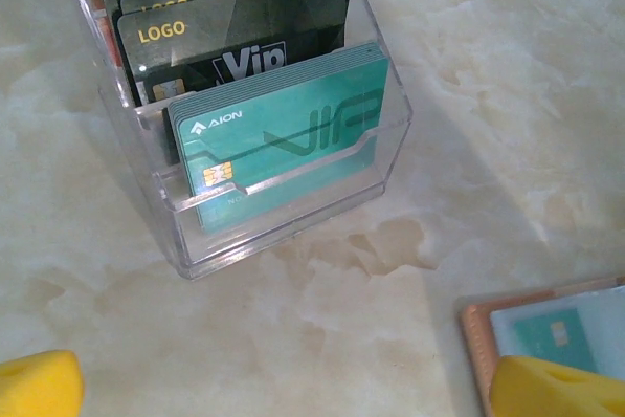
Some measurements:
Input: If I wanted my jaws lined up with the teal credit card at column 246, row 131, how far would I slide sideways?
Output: Left 1.4 centimeters
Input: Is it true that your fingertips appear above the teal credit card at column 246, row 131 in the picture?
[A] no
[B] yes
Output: [A]
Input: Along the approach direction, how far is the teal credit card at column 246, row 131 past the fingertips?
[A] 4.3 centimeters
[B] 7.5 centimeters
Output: [B]
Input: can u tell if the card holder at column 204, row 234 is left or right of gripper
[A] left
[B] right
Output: [A]
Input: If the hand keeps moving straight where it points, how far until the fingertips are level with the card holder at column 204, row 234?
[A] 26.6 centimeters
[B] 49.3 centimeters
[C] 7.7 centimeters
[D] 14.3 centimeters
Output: [C]
